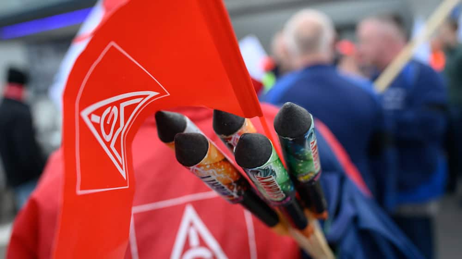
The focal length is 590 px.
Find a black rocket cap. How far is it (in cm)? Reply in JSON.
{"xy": [292, 121], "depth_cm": 52.1}
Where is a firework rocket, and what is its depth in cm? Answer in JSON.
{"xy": [301, 154], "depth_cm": 54.6}
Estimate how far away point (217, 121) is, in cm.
55.4
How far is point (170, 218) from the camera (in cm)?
72.7
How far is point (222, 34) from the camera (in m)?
0.47
